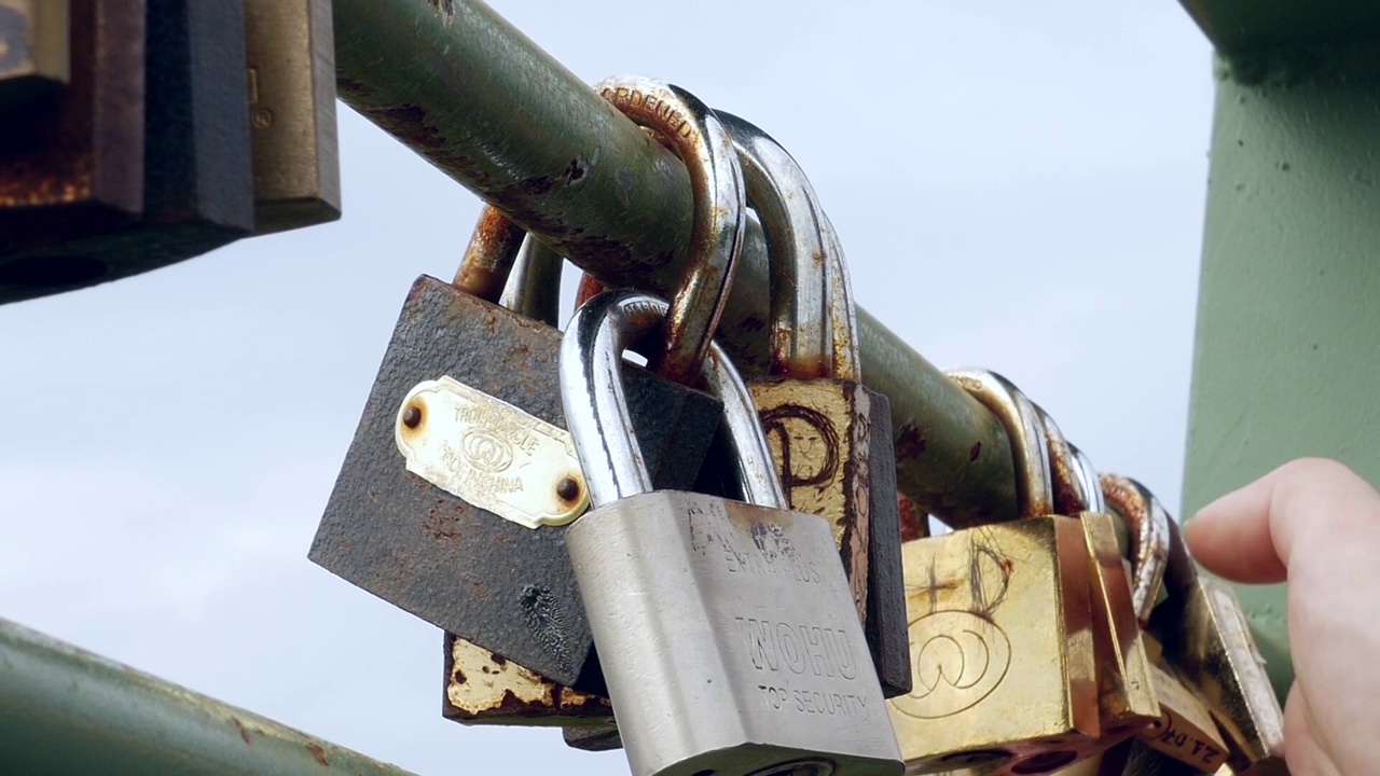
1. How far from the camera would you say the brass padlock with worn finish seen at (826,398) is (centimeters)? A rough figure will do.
The depth is 50 cm.
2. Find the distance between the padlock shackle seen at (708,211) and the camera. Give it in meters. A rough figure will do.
The depth is 0.49 m.
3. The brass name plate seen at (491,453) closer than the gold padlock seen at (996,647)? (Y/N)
Y
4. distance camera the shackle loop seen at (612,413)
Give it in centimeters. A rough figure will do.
It's roughly 45 cm from the lens.
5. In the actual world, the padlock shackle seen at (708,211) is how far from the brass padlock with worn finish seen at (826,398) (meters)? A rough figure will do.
My estimate is 0.04 m.
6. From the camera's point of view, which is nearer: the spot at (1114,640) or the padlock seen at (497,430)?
The padlock seen at (497,430) is closest.
